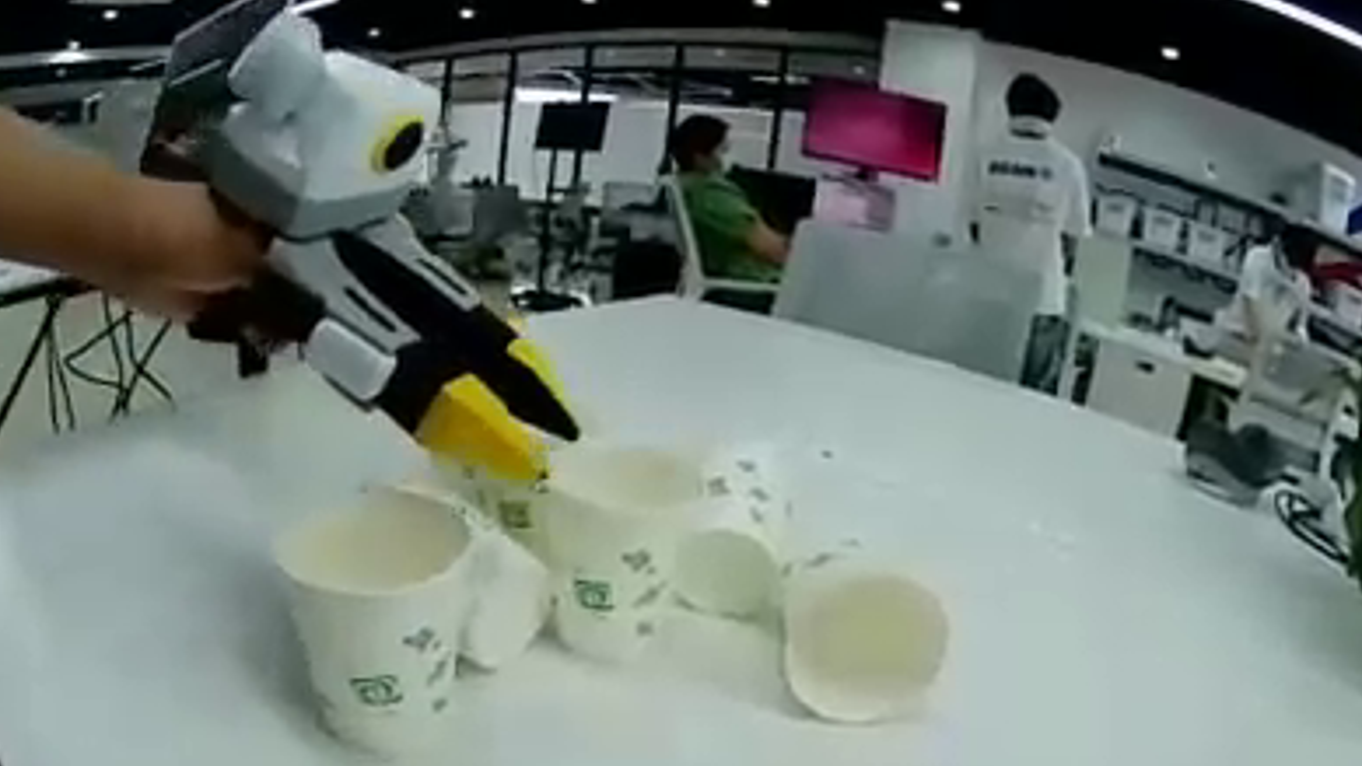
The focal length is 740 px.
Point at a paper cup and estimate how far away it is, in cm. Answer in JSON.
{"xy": [733, 554], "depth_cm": 35.3}
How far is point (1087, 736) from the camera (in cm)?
28.8
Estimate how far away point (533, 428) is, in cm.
30.5
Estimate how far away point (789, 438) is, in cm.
62.5
